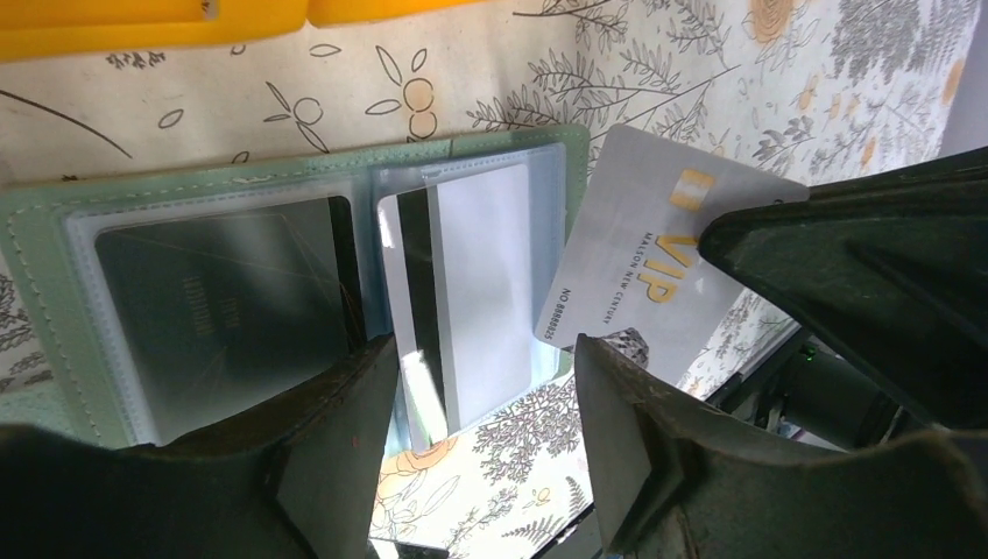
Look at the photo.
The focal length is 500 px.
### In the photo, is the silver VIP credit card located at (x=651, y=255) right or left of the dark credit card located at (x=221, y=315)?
right

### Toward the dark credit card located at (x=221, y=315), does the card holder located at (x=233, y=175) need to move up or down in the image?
down

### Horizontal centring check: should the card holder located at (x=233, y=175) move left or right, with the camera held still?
right

